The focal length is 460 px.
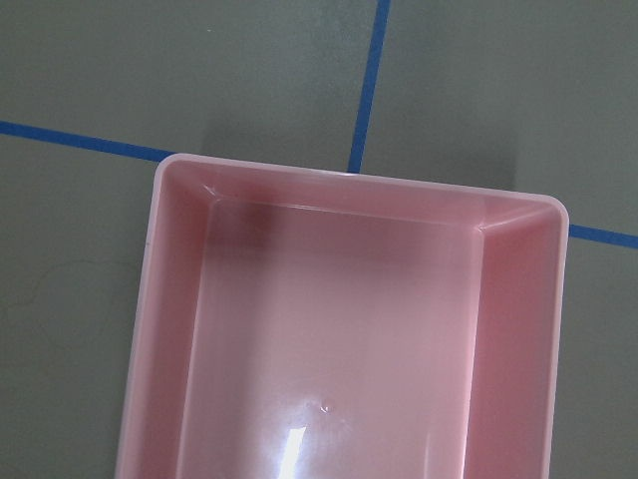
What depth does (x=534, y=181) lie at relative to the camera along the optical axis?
37.7 centimetres

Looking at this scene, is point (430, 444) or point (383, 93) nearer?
point (430, 444)

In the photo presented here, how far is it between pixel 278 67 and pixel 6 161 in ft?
0.758

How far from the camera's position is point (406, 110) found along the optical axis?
0.377m

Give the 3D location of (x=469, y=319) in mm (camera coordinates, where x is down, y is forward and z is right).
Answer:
(65, 367, 118)

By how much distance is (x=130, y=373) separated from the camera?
261 mm

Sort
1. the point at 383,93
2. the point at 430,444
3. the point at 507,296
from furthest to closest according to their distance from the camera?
the point at 383,93
the point at 430,444
the point at 507,296

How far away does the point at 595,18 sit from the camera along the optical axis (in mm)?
386

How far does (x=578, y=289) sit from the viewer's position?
0.373 metres

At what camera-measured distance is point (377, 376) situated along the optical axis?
35.9 cm

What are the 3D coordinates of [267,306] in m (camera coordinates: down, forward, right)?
(0.054, 0.363, -0.041)

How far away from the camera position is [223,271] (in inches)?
14.34

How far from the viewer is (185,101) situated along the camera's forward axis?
374 mm

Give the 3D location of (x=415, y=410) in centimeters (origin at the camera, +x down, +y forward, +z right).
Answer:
(13.4, 35.7, 7.4)

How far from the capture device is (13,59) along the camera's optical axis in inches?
14.66

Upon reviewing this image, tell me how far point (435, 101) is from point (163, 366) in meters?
0.288

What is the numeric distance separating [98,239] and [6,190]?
0.084 m

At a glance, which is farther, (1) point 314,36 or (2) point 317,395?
(1) point 314,36

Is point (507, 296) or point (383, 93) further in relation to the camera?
point (383, 93)

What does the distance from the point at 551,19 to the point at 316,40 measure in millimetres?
198

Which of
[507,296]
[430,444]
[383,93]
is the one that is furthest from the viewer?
[383,93]

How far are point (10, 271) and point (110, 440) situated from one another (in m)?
0.154

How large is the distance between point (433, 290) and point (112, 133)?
0.941ft
